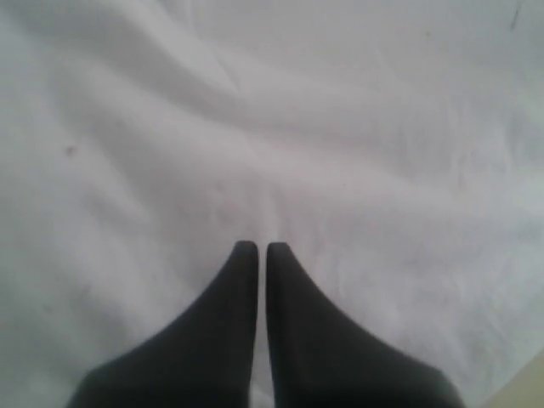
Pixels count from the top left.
Would point (113, 352) be farther from the viewpoint than point (466, 231)?
Answer:
no
Would point (427, 85) be farther from the viewpoint than point (68, 388)?
Answer:
yes
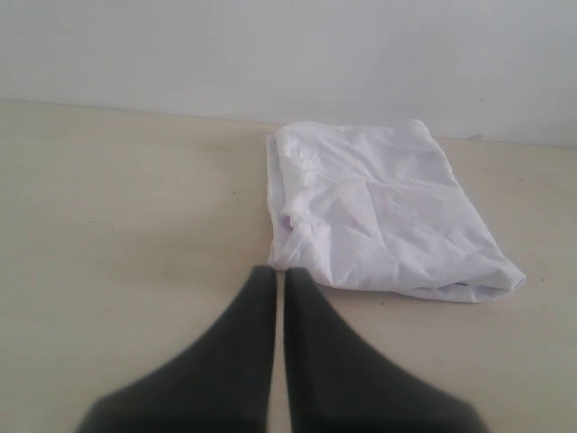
Would point (433, 124) be farther from the viewpoint than point (575, 201)?
Answer:
yes
Would point (88, 63) be farther from the viewpoint than point (474, 227)?
Answer:
yes
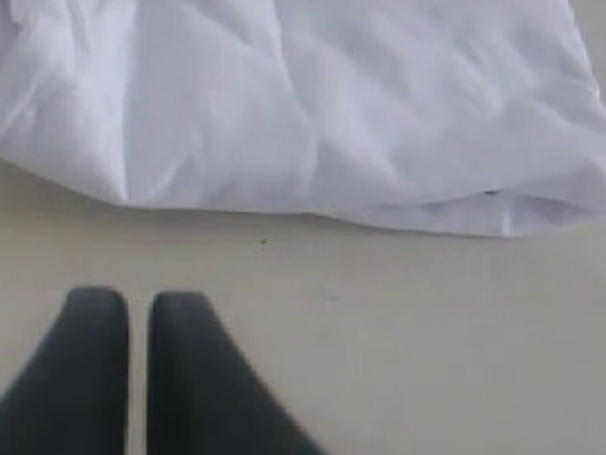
Would point (91, 257) be farther from the viewpoint than point (604, 50)?
Answer:
no
